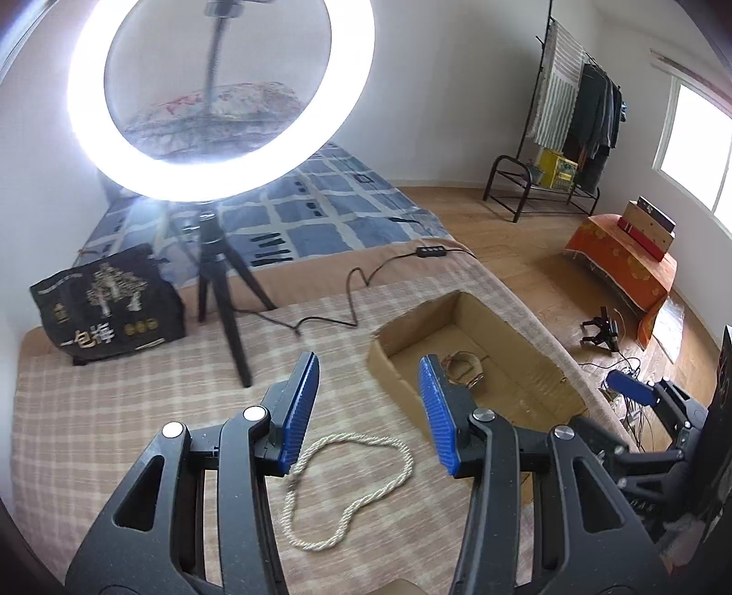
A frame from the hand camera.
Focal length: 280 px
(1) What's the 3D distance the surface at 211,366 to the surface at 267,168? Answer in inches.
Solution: 9.8
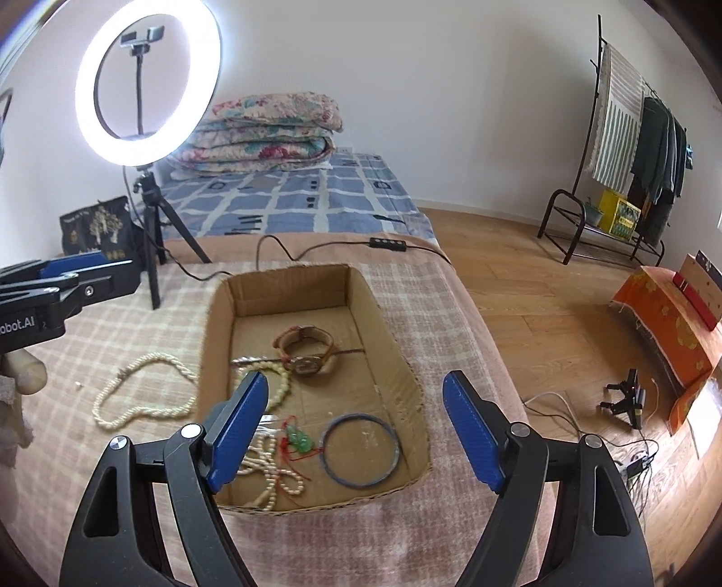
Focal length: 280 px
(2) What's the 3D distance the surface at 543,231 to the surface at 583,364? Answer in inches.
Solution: 42.8
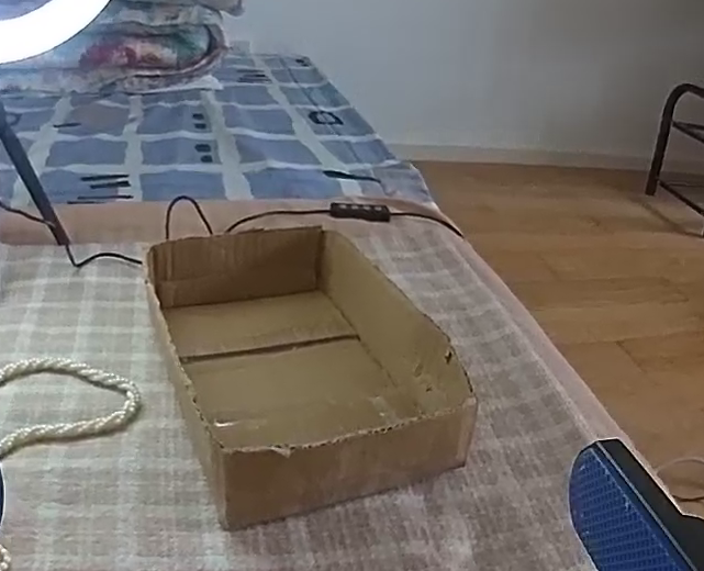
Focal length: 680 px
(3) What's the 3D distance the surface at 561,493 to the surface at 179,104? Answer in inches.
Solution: 39.8
